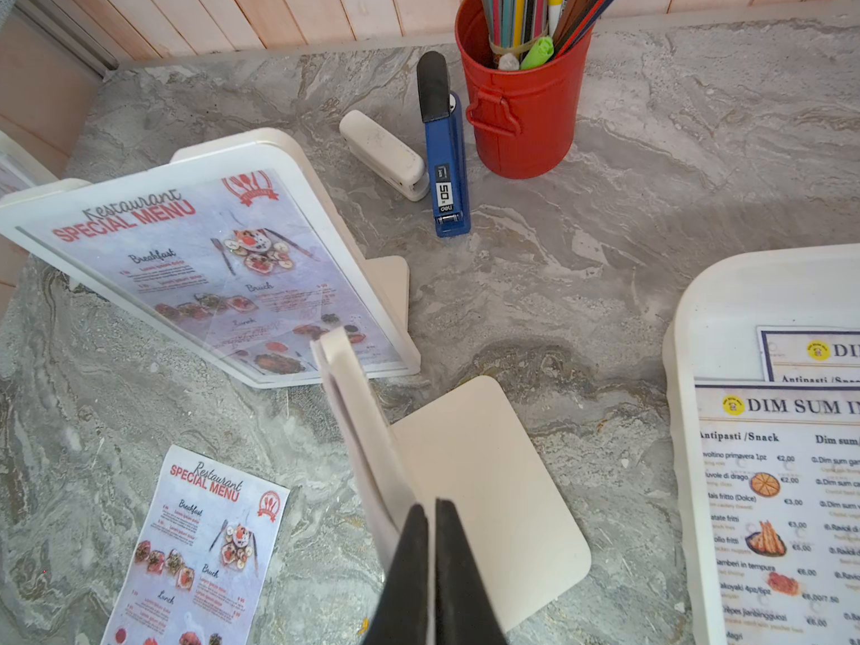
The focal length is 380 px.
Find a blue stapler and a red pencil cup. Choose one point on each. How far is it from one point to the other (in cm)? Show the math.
Blue stapler: at (439, 103), depth: about 33.8 cm
Red pencil cup: at (521, 106), depth: about 27.6 cm
Offset across the image: about 6.8 cm
Depth offset = 33.8 - 27.6 = 6.2 cm
Distance = sqrt(offset across the image^2 + depth offset^2) = sqrt(6.8^2 + 6.2^2) = 9.2 cm
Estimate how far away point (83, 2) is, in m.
0.490
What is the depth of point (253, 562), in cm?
32.7
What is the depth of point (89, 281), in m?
0.223
